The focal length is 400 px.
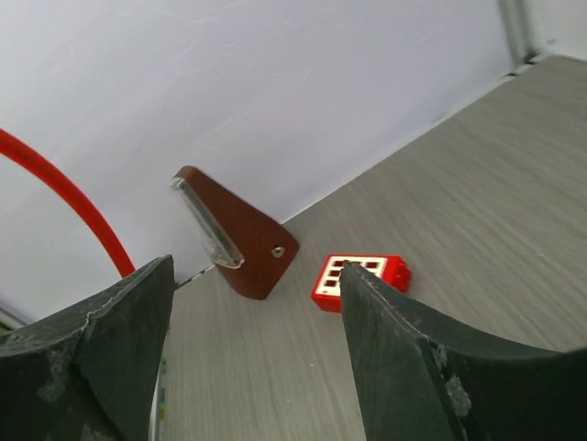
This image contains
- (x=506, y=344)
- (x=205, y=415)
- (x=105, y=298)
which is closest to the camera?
(x=506, y=344)

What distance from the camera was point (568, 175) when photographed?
1.476 feet

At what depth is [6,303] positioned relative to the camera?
720mm

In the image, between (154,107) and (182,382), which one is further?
(154,107)

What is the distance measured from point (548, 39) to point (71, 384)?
2.457 ft

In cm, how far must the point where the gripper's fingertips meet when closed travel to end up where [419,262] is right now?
36.3

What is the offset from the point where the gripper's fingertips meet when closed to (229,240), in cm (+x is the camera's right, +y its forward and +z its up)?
(-7.0, 37.5, -0.9)

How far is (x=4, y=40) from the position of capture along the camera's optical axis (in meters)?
0.500

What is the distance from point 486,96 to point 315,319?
0.422 meters

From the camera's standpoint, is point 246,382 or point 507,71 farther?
point 507,71

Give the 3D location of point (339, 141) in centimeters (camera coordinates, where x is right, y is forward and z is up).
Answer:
(7.8, 69.3, 13.7)

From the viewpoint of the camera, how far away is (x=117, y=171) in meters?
0.633

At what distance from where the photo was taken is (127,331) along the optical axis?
9.7 centimetres

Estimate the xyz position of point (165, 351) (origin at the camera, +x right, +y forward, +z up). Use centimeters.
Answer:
(-19.8, 59.4, -20.1)

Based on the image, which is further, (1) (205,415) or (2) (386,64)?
(2) (386,64)

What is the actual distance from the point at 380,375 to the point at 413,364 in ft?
0.078

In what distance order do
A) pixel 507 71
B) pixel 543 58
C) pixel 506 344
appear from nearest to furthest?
1. pixel 506 344
2. pixel 543 58
3. pixel 507 71

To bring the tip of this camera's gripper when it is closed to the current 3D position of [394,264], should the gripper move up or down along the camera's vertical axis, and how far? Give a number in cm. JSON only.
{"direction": "down", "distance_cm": 3.0}

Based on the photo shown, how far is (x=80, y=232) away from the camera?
0.677m

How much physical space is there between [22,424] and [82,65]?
1.976 ft

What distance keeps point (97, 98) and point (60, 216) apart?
224mm

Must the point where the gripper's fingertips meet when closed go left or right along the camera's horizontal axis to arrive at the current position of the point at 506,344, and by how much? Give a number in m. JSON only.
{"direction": "right", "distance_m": 0.053}

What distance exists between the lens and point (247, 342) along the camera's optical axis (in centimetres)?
52.2

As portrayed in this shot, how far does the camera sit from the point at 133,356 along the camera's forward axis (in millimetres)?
102

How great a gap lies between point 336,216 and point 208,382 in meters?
0.295

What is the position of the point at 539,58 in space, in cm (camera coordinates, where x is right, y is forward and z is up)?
(37.7, 63.9, 24.9)

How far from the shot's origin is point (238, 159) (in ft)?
2.196
